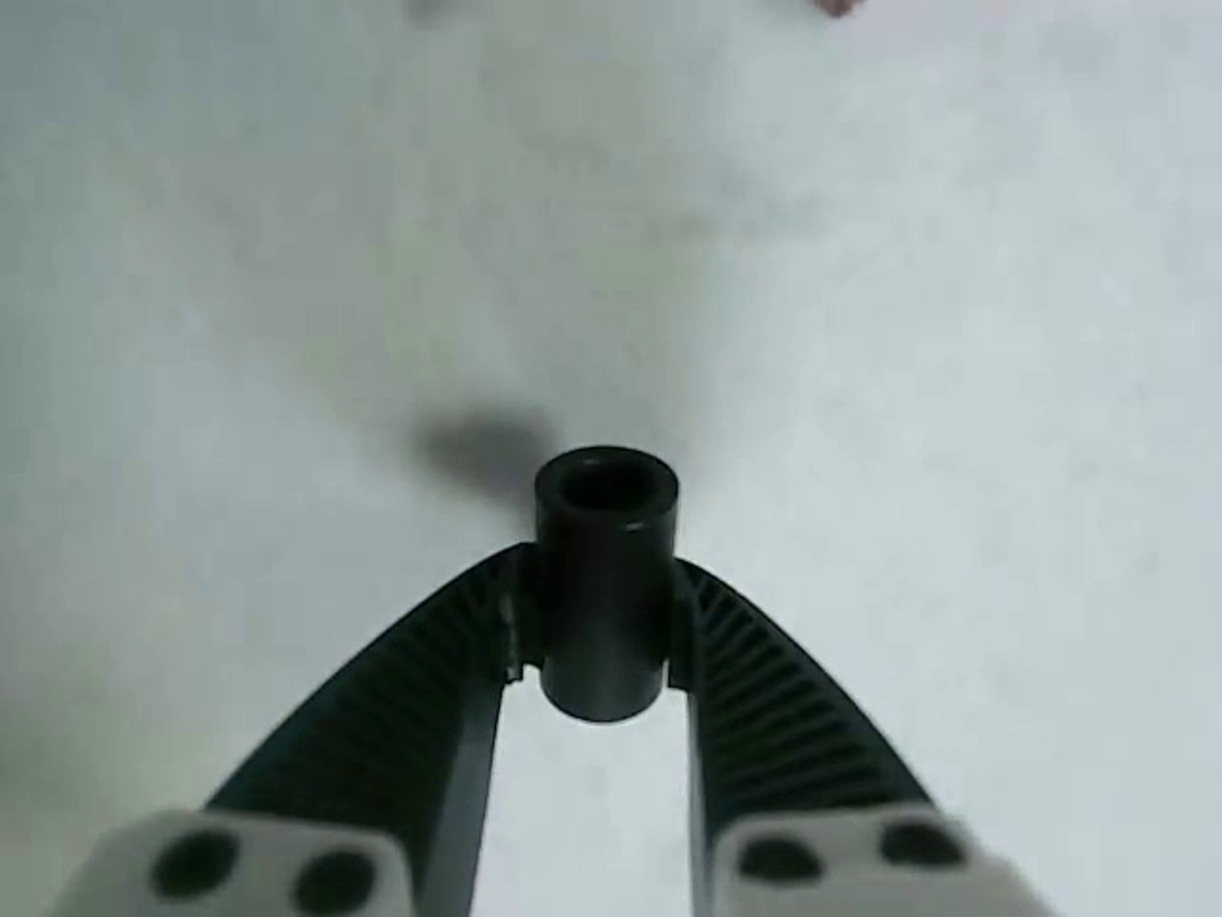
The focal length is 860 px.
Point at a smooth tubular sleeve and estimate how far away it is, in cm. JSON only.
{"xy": [608, 556], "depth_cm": 11.5}
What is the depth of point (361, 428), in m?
0.132
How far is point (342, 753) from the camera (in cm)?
9.0
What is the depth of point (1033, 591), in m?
0.144
